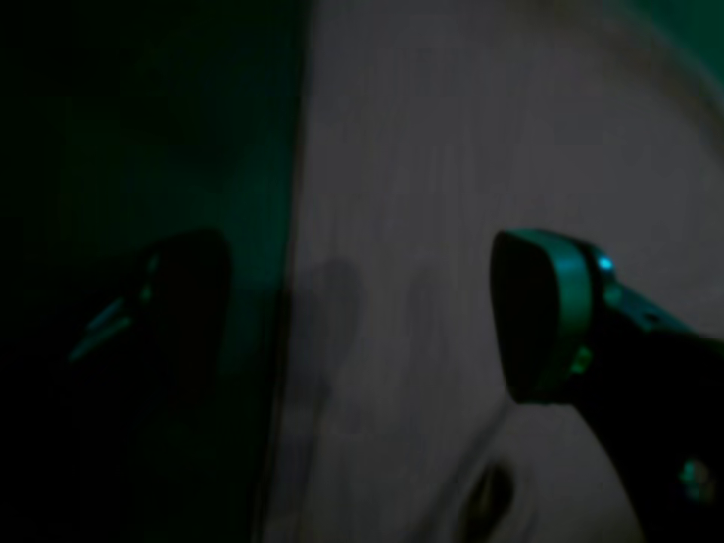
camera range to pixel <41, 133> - 11.4 centimetres
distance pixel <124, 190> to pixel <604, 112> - 23.1 centimetres
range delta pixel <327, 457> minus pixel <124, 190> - 3.8 centimetres
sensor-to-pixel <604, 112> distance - 21.8 centimetres
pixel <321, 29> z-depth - 14.7 centimetres
